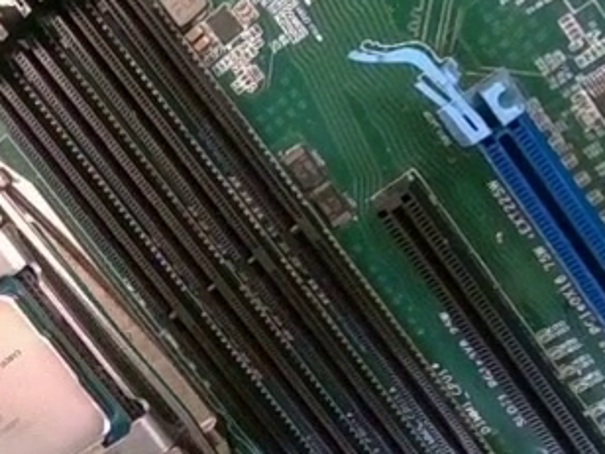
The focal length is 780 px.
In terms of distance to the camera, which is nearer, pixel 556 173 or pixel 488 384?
pixel 556 173

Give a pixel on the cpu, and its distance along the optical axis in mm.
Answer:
(2,397), 161 mm

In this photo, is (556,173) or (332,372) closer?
(556,173)

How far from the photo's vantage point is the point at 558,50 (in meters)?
0.140

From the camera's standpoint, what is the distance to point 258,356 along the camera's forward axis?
15.5 cm

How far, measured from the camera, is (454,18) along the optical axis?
0.461 ft

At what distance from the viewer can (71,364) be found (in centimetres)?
15.8

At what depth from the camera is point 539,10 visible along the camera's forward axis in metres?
0.139

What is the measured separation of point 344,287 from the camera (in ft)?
0.493

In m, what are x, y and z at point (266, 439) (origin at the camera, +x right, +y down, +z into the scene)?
(-0.008, 0.045, 0.160)

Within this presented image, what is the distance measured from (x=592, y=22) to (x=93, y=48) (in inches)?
3.40

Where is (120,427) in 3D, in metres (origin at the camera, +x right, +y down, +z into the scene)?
(-0.039, 0.043, 0.161)

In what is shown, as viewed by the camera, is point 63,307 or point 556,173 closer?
point 556,173

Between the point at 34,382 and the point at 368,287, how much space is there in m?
0.074

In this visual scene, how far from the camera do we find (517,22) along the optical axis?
0.458 ft

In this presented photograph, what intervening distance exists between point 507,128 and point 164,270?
0.226ft

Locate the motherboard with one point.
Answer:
(380, 50)

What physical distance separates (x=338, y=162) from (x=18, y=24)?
65 mm

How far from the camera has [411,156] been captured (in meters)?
0.147
